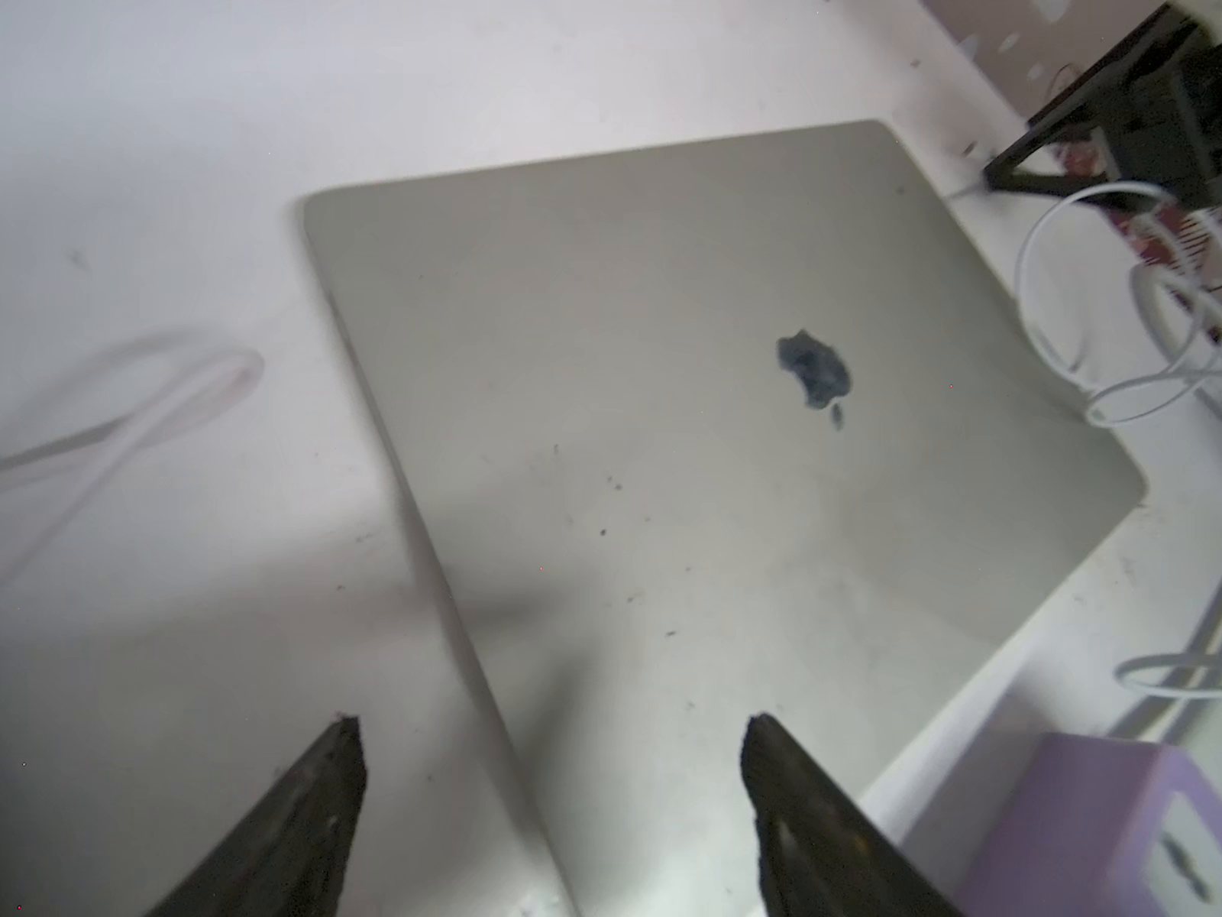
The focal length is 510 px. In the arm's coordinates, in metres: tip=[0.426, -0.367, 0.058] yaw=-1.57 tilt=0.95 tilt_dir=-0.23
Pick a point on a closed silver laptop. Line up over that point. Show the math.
Closed silver laptop: at (690, 445)
Where the gripper would land: (509, 733)
Gap right in the image ~ 0.054 m
Gap up in the image ~ 0.075 m
Image right, in the arm's axes = (cos(yaw), sin(yaw)) = (cos(-1.57), sin(-1.57)) = (0.001, -1.000)
Image up, in the arm's axes = (-sin(yaw), cos(yaw)) = (1.000, 0.001)
Move = gap right * image right + gap up * image up = 0.054 * (0.001, -1.000) + 0.075 * (1.000, 0.001) = (0.075, -0.054) m
New position = tip + move = (0.426, -0.367) + (0.075, -0.054) = (0.501, -0.421) m
Distance to move = sqrt(0.075**2 + (-0.054)**2) = 0.092 m
Lined up to begin with (within 0.02 m)? 0.092 >= 0.02, so no
